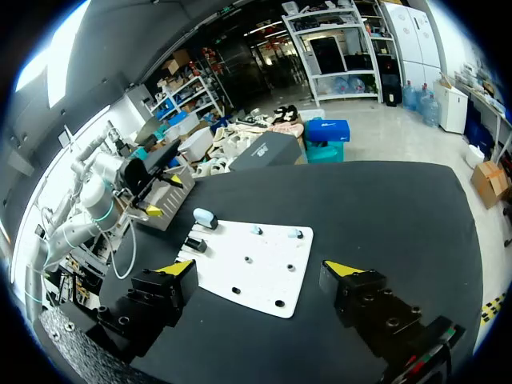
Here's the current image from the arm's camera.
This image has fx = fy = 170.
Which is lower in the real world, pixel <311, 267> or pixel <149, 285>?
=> It's pixel <311, 267>.
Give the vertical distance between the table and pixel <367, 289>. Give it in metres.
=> It's 0.179 meters up.
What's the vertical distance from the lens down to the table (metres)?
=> It's 0.266 meters up.
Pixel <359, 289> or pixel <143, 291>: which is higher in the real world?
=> Pixel <143, 291> is higher.
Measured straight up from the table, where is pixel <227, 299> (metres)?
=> Its height is 0.000 meters.
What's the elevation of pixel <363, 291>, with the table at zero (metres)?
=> Its height is 0.180 meters.
